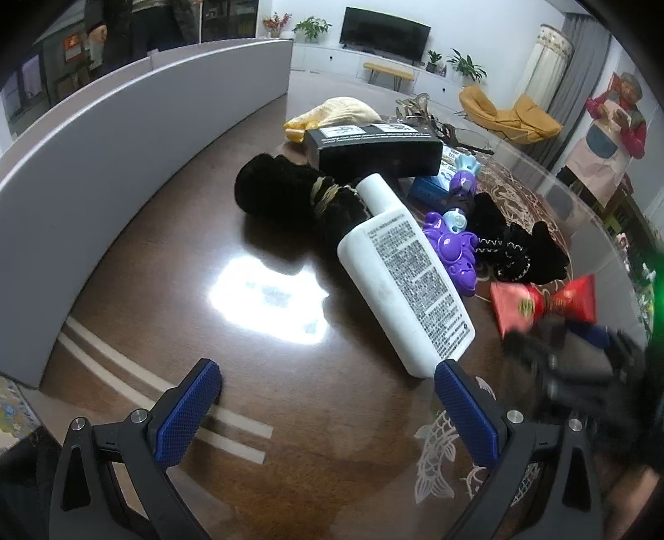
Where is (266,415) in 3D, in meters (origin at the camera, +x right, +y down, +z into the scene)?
(-0.029, 0.061, 0.105)

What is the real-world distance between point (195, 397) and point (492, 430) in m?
0.104

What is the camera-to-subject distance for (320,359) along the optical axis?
4.86 inches

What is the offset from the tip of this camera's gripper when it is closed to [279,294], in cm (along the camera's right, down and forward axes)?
(-2.6, -2.9, 0.9)

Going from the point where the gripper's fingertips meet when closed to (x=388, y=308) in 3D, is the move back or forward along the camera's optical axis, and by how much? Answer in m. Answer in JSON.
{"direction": "back", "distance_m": 0.025}

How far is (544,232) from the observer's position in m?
0.149

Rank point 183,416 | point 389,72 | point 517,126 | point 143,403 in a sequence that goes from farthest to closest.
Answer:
point 389,72 > point 517,126 > point 143,403 > point 183,416

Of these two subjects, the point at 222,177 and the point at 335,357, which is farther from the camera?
the point at 222,177

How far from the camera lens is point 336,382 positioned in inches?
4.65

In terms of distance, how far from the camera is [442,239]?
0.147 metres

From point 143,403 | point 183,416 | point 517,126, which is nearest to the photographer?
point 183,416

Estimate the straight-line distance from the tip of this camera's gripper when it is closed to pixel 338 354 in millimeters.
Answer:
7

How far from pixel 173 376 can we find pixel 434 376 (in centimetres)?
12.9

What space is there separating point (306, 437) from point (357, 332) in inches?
2.40

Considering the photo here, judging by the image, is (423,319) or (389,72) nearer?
(423,319)

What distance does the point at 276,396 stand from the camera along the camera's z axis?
0.111 metres

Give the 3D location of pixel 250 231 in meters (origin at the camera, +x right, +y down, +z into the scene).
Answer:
(-0.051, -0.035, 0.160)

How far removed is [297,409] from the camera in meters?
0.109

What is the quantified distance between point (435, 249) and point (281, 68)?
33.6 cm

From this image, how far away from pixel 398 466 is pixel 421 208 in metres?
0.188

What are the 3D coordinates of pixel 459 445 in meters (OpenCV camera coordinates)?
(0.072, 0.088, 0.105)

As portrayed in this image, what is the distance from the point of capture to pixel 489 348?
0.139 meters

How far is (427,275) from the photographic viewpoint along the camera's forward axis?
0.113 metres

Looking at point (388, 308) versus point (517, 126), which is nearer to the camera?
point (388, 308)

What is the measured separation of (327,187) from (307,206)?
0.016m

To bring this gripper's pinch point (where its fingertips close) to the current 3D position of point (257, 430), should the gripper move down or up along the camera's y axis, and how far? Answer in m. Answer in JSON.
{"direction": "down", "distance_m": 0.033}

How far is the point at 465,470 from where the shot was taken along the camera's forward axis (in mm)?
96
